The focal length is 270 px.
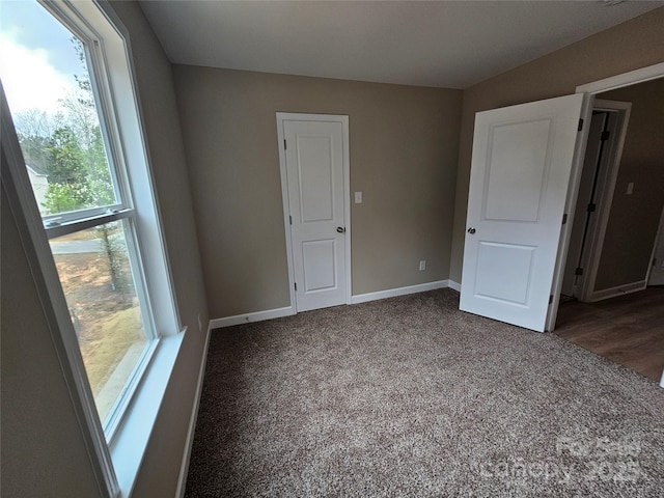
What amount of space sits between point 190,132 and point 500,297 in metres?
3.28

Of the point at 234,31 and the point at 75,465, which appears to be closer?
the point at 75,465

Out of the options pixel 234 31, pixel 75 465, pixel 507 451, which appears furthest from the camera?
pixel 234 31

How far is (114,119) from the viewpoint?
1.23m

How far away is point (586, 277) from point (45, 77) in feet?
14.6

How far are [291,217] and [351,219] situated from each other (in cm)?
67

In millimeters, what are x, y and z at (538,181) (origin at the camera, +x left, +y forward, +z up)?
(-1768, 2328, 580)

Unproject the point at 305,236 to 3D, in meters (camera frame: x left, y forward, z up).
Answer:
(0.28, 2.89, 0.14)

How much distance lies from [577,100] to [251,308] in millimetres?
3326

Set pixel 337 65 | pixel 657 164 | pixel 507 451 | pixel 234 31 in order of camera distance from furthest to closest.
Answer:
pixel 657 164 > pixel 337 65 > pixel 234 31 > pixel 507 451

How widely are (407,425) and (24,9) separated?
231cm

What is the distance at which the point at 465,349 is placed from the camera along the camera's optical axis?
2.31 m

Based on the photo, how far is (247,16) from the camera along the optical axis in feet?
5.47

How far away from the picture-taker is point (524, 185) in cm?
240

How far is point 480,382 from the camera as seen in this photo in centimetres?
192

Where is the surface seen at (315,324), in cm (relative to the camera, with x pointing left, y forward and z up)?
(17, 280, -77)

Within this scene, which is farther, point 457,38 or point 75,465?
point 457,38

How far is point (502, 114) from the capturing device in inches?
95.8

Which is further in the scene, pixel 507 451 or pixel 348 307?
pixel 348 307

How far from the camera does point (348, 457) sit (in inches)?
56.4

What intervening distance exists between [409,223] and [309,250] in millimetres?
1269

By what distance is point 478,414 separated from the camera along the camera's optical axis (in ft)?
5.46

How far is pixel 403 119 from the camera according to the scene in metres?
2.99
